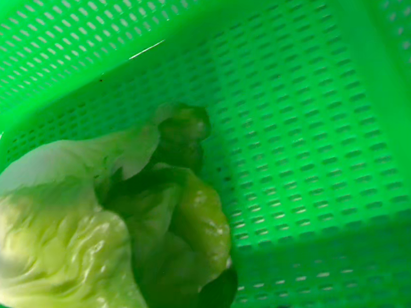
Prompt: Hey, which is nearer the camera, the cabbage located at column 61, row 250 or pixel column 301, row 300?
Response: The cabbage located at column 61, row 250.

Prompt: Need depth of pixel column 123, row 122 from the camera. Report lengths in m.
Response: 0.251 m.

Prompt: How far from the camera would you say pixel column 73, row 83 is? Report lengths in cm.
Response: 25.8 cm.

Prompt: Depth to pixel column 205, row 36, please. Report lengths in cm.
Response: 23.4 cm.

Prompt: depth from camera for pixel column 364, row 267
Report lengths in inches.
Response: 8.2 in.

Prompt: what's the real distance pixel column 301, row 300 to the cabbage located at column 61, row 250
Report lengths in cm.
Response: 14.1 cm.

